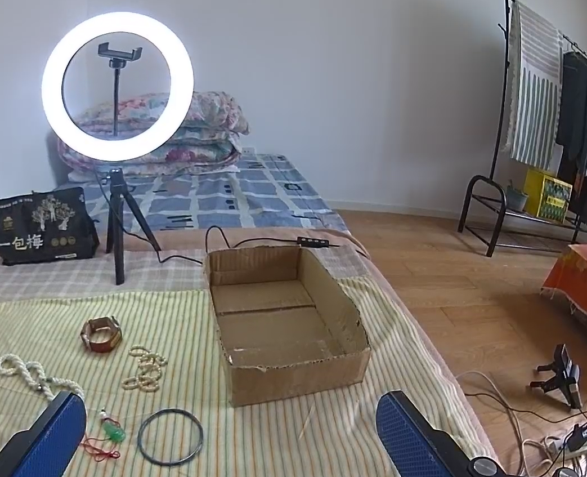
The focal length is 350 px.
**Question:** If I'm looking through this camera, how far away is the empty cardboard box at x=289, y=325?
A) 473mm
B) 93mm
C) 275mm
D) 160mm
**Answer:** A) 473mm

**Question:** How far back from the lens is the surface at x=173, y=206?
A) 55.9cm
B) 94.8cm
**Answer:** B) 94.8cm

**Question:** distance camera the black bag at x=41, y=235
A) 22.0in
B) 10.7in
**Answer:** A) 22.0in

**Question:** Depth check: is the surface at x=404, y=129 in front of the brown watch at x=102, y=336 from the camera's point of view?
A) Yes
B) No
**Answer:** B) No

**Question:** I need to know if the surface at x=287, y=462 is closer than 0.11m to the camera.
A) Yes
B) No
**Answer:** B) No

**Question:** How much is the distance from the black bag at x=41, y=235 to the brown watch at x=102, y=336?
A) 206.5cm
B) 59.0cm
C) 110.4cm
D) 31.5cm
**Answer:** D) 31.5cm

